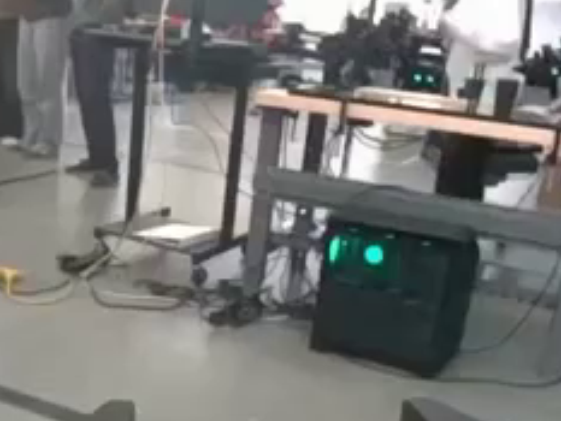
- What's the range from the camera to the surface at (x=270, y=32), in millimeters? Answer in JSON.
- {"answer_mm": 3324}
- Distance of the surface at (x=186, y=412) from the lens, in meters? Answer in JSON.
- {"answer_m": 2.250}
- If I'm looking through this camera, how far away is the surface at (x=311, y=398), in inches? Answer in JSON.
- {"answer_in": 96.5}
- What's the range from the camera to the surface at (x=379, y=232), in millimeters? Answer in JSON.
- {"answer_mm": 2717}
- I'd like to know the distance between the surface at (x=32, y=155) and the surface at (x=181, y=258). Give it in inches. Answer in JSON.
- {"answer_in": 68.5}
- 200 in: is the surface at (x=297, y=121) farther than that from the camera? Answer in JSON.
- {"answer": false}
